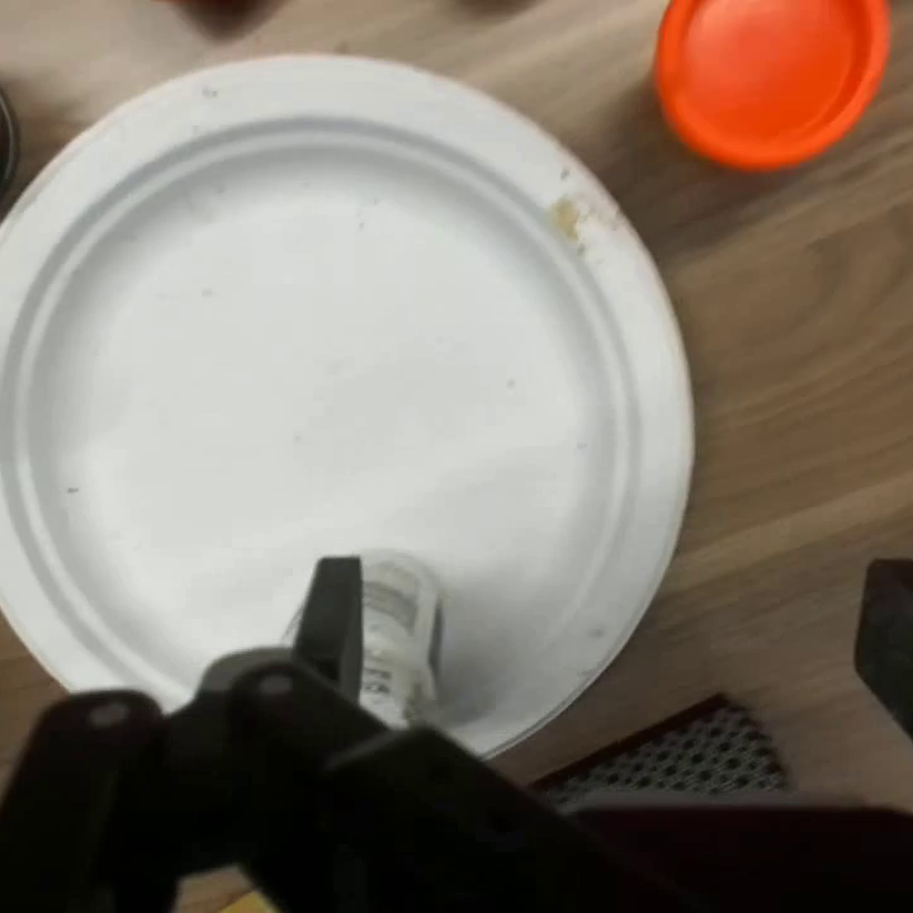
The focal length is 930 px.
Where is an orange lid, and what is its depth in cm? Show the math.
Pixel: (770, 65)
Edges: (657, 85), (878, 85)
Span in the image = 878 - 657 = 221 px
Actual span ≈ 4.9 cm
Depth = focal length · actual span / span in the image = 930 · 4.9 / 221 = 20.6 cm
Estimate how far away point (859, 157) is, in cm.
26.7
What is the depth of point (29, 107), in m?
0.272
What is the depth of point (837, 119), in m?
0.212
